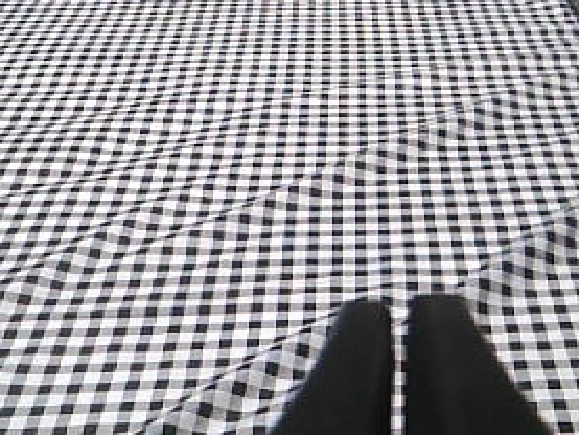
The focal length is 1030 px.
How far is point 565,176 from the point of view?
957mm

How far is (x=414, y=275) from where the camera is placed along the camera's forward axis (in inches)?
33.82

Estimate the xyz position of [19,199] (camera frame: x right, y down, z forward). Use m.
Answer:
(-0.250, -0.019, 1.012)

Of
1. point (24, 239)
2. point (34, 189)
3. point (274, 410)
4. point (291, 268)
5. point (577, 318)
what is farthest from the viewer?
point (34, 189)

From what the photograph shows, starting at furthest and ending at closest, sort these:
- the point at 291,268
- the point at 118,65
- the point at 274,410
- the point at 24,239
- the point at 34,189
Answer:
the point at 118,65, the point at 34,189, the point at 24,239, the point at 291,268, the point at 274,410

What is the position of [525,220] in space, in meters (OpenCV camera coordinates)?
(0.209, 0.004, 0.906)

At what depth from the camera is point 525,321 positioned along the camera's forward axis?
803 mm

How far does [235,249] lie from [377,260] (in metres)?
0.124

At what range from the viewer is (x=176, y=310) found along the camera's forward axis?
85.0 cm

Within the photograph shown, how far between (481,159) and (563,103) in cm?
14.6

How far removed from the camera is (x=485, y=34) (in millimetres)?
1245

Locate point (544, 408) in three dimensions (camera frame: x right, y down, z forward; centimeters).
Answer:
(17.7, 13.3, 72.4)

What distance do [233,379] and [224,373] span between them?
0.039ft

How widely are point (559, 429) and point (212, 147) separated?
49.1 centimetres

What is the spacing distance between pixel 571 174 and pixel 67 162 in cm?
49.6

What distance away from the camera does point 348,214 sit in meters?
0.943

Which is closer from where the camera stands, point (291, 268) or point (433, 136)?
point (291, 268)

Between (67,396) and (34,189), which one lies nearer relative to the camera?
(67,396)

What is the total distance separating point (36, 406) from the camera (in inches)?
30.52

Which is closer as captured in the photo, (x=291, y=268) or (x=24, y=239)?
(x=291, y=268)

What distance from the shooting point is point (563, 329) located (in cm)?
78.8

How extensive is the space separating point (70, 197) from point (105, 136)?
0.370 ft

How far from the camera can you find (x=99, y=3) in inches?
56.02
